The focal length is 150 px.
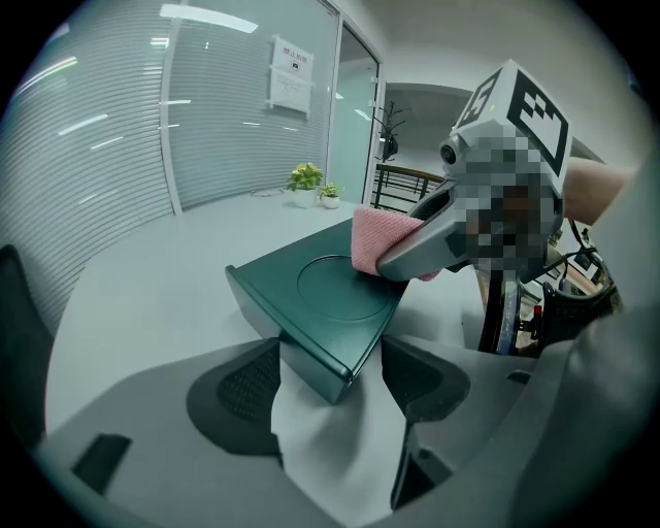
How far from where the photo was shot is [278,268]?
14.2 centimetres

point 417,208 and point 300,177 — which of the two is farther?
point 300,177

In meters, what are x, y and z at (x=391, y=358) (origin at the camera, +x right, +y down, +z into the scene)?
(0.033, 0.052, 0.073)

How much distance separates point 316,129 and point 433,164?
353.9cm

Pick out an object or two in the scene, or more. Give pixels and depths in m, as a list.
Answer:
- box [324, 299]: 0.116 m

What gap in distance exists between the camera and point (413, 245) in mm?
98

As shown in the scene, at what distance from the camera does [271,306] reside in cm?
10.2

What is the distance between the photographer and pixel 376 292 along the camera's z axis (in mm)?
126

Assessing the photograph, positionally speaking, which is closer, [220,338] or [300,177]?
[220,338]

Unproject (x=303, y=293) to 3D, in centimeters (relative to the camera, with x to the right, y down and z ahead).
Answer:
(-2.1, 2.4, 12.0)

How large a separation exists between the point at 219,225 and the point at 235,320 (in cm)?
35.4

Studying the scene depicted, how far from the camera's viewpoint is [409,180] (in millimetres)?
2059

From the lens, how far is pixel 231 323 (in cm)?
15.9

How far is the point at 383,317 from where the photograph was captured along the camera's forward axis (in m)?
0.107

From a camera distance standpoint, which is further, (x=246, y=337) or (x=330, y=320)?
(x=246, y=337)

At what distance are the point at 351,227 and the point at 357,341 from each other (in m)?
0.180

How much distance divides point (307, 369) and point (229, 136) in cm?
92.4

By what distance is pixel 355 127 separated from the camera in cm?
128.2
